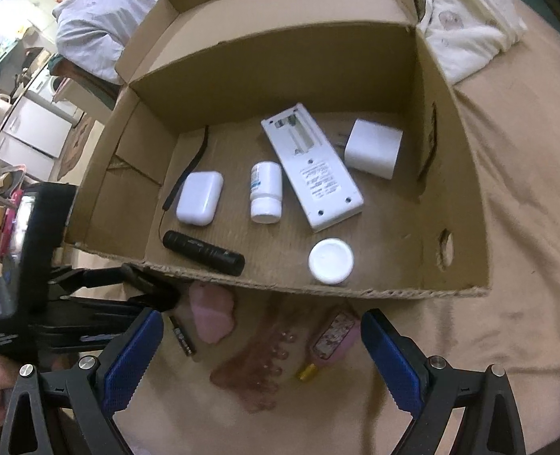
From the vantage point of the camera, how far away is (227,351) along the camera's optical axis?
0.185 metres

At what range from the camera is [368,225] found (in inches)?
7.39

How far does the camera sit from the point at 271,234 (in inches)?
8.24

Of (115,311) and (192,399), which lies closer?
(115,311)

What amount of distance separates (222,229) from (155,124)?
0.157m

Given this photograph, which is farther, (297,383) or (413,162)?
(413,162)

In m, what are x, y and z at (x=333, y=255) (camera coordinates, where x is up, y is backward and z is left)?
(-0.016, -0.143, -0.032)

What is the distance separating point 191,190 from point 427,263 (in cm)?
21.6

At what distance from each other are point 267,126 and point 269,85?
42 millimetres

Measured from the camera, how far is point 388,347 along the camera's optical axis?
0.080 metres

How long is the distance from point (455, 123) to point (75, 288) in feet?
1.038

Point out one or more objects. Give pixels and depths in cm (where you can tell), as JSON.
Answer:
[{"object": "tan bedsheet", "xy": [505, 244]}, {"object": "grey-white duvet", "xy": [104, 24]}, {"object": "rumpled cream blanket", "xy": [465, 32]}, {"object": "pink toe separator", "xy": [255, 369], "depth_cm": 17.3}, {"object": "bed", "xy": [524, 204]}, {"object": "black flashlight", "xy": [204, 247], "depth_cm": 20.7}]

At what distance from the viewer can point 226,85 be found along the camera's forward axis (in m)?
0.209

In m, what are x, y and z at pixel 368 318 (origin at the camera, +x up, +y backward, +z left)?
(-0.040, -0.101, -0.041)

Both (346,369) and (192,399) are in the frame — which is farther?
(192,399)

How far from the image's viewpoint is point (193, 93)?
0.219 meters

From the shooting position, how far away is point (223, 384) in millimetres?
175

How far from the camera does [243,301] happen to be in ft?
0.645
